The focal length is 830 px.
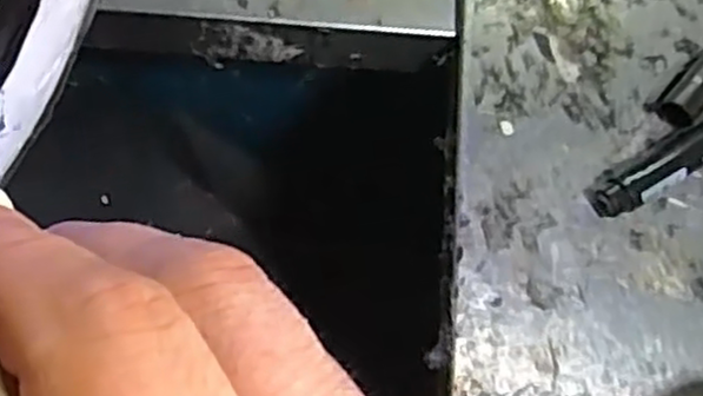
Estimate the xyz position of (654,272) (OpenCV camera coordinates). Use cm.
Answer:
(12.7, 3.3, 38.1)

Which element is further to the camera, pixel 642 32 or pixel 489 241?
pixel 642 32

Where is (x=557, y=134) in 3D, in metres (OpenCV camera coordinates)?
(0.089, -0.027, 0.391)

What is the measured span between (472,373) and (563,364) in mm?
39

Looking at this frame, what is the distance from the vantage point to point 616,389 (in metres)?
0.363

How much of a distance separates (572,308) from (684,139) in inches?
3.34

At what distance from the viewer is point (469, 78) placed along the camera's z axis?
0.395 meters

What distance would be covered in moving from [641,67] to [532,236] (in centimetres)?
9.5

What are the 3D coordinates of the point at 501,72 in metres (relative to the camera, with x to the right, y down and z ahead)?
(0.065, -0.056, 0.397)

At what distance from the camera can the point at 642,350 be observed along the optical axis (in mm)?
370

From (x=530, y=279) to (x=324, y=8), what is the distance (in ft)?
0.507

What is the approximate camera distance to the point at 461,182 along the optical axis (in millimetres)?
381

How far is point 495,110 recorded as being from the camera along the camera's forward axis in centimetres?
39.1

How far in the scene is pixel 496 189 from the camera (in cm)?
38.1

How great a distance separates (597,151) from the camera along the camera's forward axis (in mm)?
391

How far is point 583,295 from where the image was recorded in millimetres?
373

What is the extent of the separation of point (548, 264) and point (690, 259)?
61mm

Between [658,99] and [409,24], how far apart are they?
114mm

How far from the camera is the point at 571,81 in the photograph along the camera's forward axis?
15.73 inches
